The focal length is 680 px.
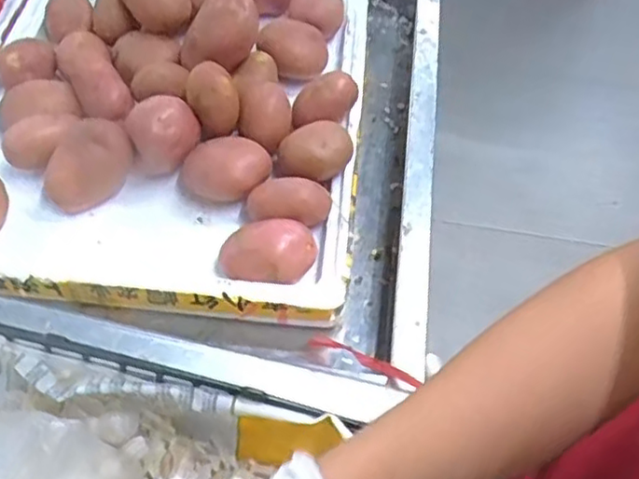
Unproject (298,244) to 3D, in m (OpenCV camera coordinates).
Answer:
(-0.021, 0.005, 0.705)

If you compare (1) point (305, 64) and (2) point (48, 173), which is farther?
(1) point (305, 64)

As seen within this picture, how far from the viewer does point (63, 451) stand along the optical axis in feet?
1.301

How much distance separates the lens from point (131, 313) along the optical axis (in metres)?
0.713

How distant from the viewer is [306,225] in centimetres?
74.3

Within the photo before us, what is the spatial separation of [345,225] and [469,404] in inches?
17.08

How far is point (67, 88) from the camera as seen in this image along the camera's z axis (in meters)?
0.872

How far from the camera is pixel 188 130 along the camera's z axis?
764mm

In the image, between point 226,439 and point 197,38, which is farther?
point 197,38

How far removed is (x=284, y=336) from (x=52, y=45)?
54.6cm

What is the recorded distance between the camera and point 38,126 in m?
0.773

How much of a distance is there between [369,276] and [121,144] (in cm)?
31.6

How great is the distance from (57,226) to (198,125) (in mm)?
200

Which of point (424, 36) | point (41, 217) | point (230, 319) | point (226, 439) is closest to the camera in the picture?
point (226, 439)

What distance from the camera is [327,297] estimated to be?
0.679 meters

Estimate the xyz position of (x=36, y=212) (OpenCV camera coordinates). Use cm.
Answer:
(-33.0, -3.2, 78.8)

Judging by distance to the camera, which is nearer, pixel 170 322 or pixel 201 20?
pixel 170 322

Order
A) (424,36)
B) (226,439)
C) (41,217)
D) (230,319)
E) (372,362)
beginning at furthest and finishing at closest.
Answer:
(424,36), (41,217), (230,319), (372,362), (226,439)

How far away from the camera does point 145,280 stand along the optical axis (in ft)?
2.386

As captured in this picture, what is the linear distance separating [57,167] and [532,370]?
23.67 inches

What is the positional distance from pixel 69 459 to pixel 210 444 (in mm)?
121

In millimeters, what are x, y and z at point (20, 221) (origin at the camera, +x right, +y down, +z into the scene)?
(-346, -21, 782)

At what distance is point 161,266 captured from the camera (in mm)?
740
